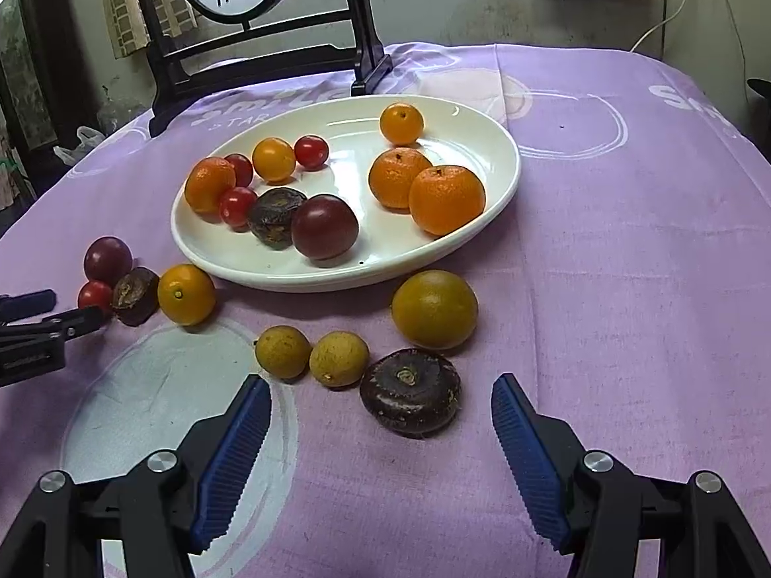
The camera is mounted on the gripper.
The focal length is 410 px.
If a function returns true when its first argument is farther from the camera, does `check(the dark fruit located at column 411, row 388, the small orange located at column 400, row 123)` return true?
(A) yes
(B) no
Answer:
B
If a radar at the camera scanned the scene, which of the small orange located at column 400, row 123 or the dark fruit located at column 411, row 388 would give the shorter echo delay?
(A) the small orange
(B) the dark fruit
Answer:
B
